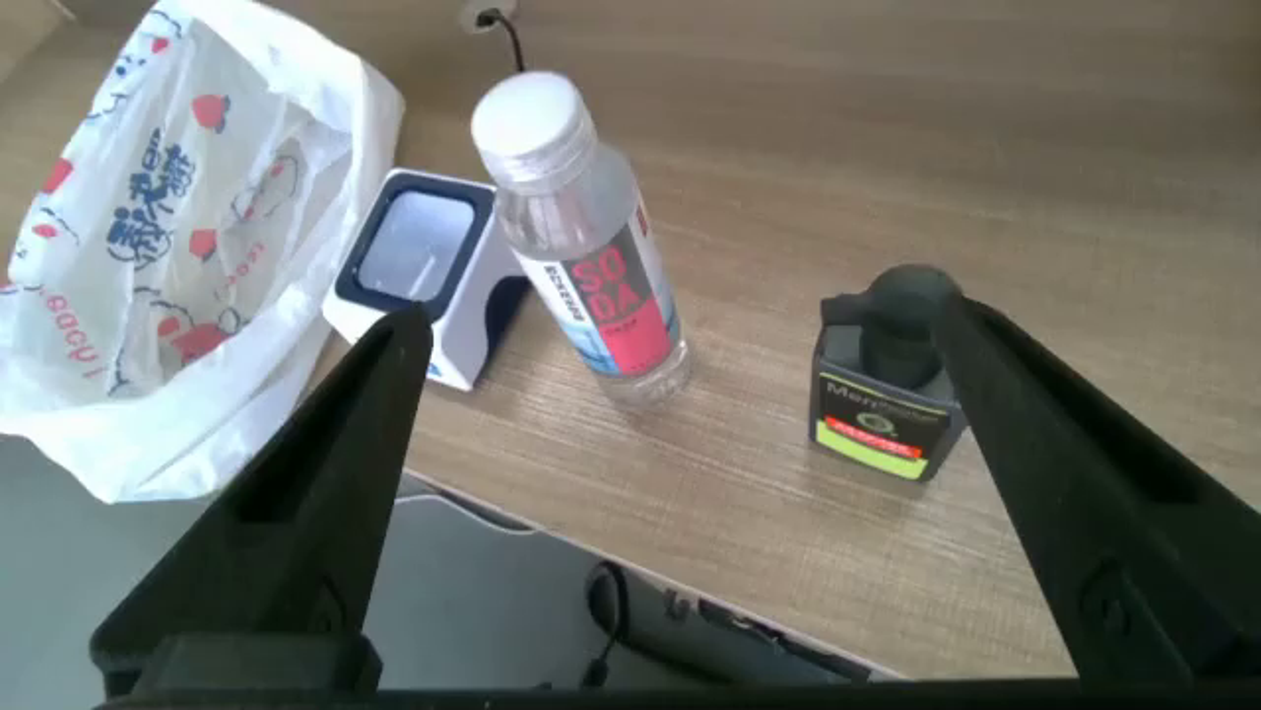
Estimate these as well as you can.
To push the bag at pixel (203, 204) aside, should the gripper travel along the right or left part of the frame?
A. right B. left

B. left

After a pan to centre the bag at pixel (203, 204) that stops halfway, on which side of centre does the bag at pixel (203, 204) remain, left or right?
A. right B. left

B. left

